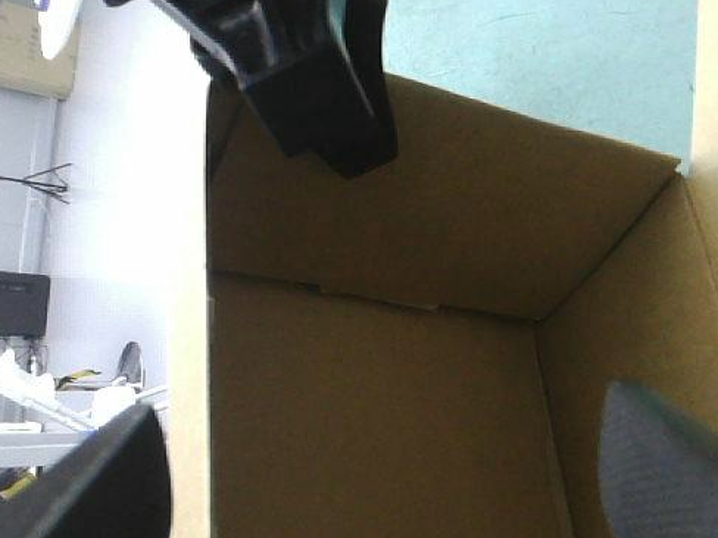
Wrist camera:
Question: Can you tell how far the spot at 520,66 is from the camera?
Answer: Its depth is about 393 mm.

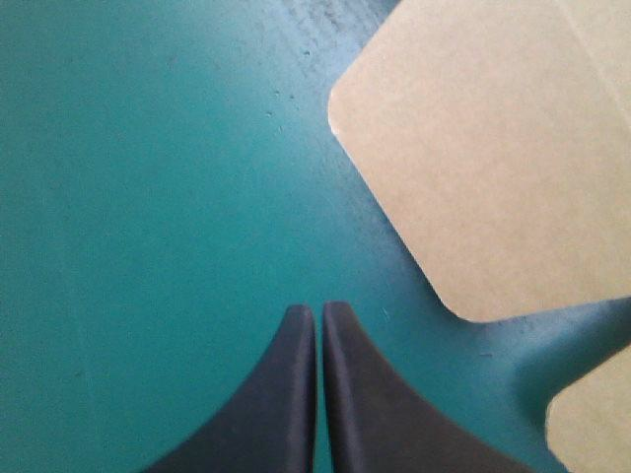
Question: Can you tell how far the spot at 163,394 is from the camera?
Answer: Its depth is about 291 mm.

